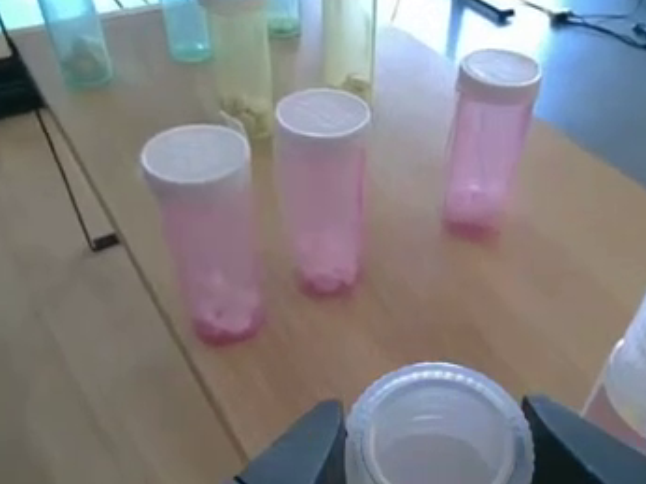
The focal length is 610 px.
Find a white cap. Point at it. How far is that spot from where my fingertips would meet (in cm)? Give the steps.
Where the fingertips would meet: at (439, 423), depth ≈ 10.9 cm
White cap: at (499, 73), depth ≈ 18.6 cm
Forward = object depth − fingertip depth = 18.6 − 10.9 = 7.7 cm
Right of the fingertips ≈ 2.6 cm
Down from the fingertips ≈ -9.5 cm
Distance = √(forward² + right² + down²) = √(7.7² + 2.6² + (-9.5)²) = 12.5 cm
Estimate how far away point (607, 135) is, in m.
2.216
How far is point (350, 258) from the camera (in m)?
0.199
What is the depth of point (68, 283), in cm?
40.5
